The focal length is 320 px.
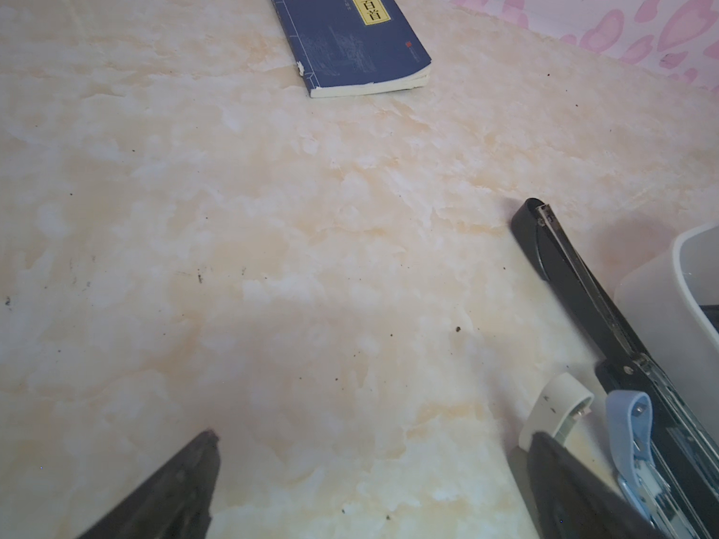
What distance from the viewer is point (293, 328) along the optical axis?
0.210 meters

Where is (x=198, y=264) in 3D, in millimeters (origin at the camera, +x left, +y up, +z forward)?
(105, 3, 213)

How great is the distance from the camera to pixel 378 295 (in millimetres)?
233

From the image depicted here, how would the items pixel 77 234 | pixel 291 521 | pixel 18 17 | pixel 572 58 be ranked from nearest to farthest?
pixel 291 521, pixel 77 234, pixel 18 17, pixel 572 58

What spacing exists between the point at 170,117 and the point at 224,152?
0.163 feet

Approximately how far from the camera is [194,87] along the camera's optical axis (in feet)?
0.893

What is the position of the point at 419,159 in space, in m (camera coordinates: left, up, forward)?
(-0.057, 0.097, 0.299)

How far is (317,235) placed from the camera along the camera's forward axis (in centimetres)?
24.2

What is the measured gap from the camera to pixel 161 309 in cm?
19.7

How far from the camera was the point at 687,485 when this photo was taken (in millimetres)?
215

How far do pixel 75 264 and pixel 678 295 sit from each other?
396 mm

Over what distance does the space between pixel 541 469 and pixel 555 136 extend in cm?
38.8

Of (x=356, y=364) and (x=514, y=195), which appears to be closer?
(x=356, y=364)

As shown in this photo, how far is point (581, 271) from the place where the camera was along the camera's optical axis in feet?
0.822

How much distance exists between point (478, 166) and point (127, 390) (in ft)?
1.052

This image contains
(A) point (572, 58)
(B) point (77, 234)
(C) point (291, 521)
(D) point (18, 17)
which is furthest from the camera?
(A) point (572, 58)

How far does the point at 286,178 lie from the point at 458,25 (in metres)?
0.341

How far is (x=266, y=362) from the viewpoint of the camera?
0.199 m

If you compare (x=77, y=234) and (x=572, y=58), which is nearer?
(x=77, y=234)

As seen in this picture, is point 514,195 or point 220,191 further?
point 514,195

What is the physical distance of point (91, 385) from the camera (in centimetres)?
17.5

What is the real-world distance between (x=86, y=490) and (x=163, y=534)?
0.422 feet

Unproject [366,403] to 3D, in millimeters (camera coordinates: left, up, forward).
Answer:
(-5, -79, 202)
